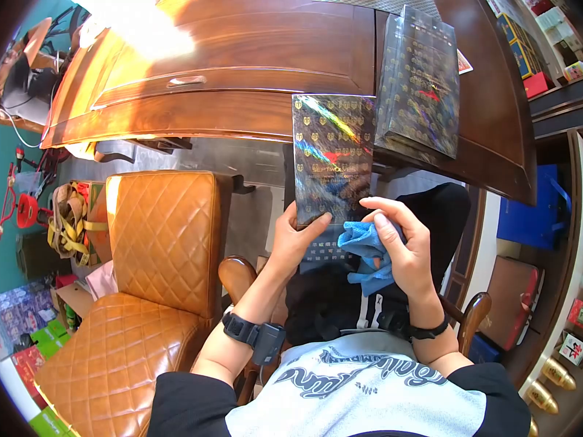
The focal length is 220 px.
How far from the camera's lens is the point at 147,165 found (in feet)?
3.429

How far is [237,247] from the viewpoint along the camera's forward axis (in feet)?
3.410

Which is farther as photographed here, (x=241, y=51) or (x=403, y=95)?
(x=241, y=51)

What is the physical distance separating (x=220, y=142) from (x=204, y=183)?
523 millimetres

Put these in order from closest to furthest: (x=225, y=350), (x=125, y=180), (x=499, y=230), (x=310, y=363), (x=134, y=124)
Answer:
1. (x=310, y=363)
2. (x=225, y=350)
3. (x=134, y=124)
4. (x=125, y=180)
5. (x=499, y=230)

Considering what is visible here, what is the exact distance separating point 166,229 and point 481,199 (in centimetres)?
130.7

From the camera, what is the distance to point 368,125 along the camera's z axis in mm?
249

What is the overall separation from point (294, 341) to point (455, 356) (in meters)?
0.300

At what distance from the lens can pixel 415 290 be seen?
0.219m

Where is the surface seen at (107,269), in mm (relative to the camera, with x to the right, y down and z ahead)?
(-795, 216, 703)

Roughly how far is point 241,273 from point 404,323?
28.4cm

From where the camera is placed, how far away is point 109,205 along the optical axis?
23.59 inches

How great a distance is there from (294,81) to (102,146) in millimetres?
1446

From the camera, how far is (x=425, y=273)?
216 mm

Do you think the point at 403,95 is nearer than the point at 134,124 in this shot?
Yes

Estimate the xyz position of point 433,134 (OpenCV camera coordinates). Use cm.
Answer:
(18.0, -10.8, 22.9)

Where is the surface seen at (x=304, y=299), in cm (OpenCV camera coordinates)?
(2.4, 16.3, 42.7)

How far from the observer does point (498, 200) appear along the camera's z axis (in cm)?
73.8

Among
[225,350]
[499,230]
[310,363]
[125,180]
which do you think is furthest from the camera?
[499,230]

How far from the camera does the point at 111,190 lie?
593 millimetres

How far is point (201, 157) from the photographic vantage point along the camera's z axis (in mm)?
1064

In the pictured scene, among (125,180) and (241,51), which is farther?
(125,180)

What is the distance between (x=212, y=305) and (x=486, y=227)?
118.6cm
